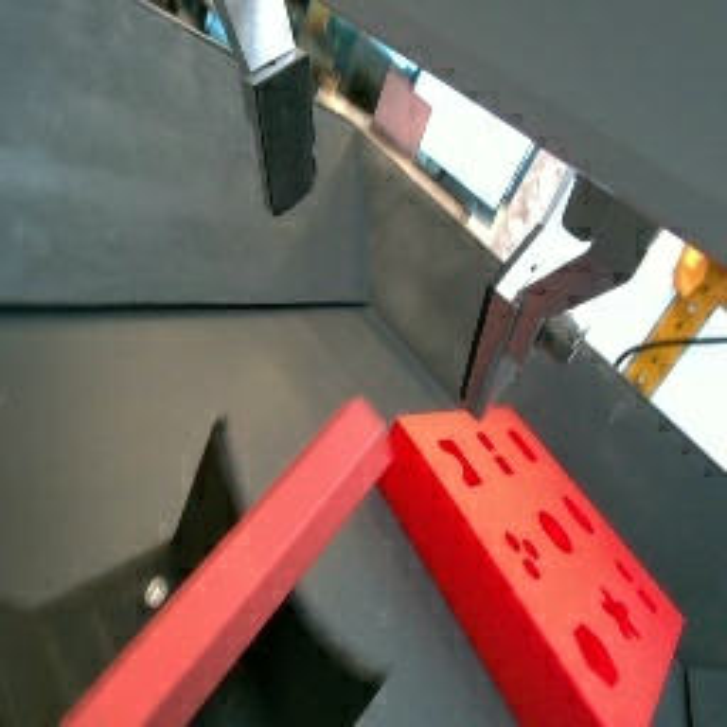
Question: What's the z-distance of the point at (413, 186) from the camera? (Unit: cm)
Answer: 64.3 cm

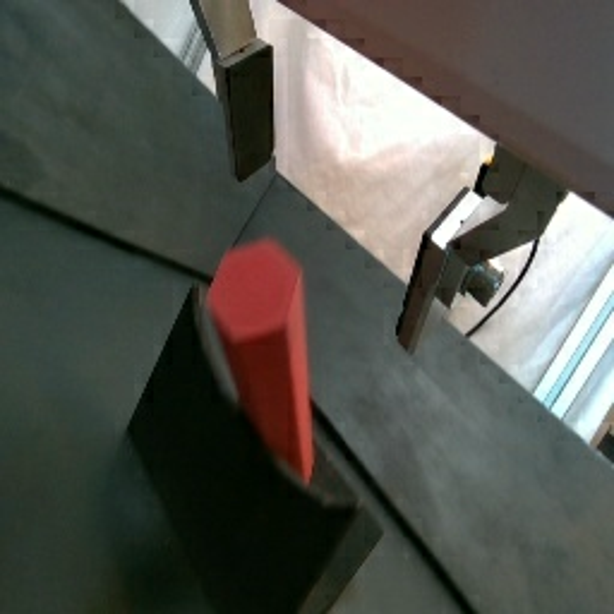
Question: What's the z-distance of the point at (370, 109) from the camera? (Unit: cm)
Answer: 67.4 cm

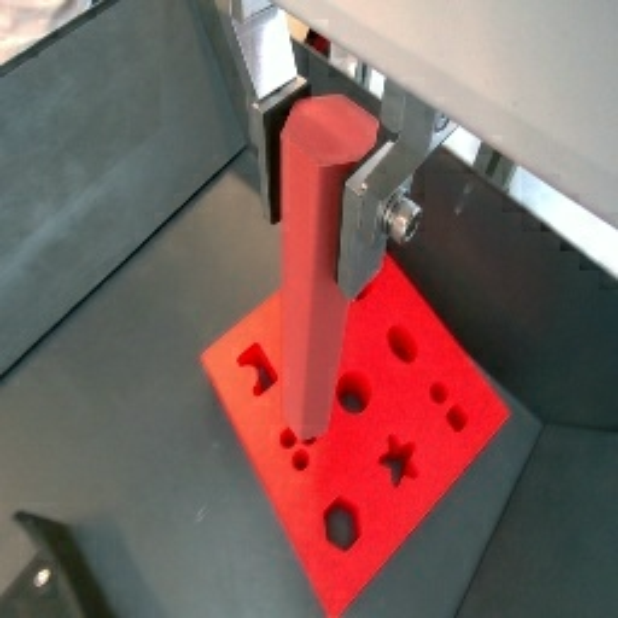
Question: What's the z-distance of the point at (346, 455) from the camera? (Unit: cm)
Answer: 36.5 cm

